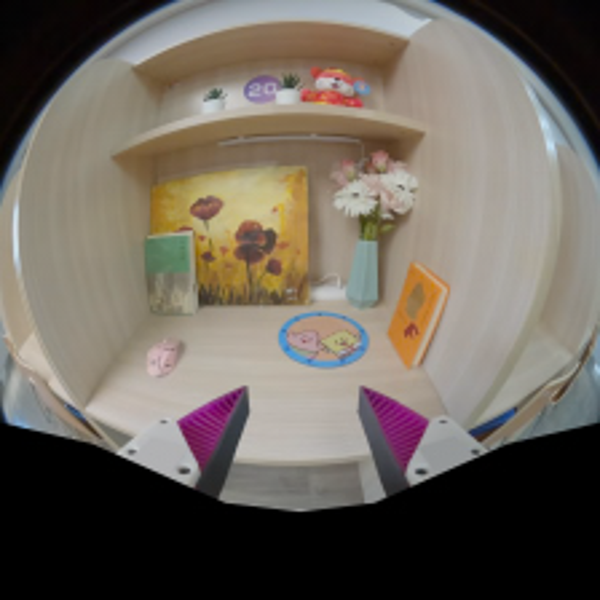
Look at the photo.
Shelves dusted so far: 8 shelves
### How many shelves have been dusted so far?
So far, 8 shelves have been dusted.

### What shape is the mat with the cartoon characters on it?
The mat is round.

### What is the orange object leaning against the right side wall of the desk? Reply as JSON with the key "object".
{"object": "book"}

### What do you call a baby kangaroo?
A joey

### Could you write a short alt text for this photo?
A gripper reaches toward a pale wooden desk decorated with a painting, books and a vase of flowers.

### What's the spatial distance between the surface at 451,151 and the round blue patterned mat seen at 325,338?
494 millimeters or so.

